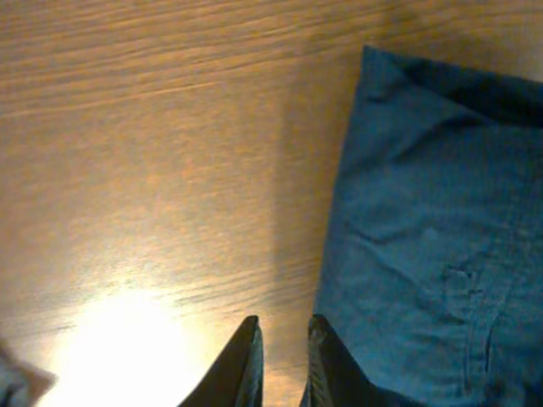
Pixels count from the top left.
Relative to the camera, the garment at (x=468, y=226) sits at a depth of 25.5 cm.
Seen from the camera, point (x=94, y=81) lies at a depth of 24.1 cm.
Going straight from point (x=517, y=49) to the garment at (x=468, y=226) covers 11.9 cm.
The z-distance from the camera to point (x=447, y=371) is 28.4 cm.
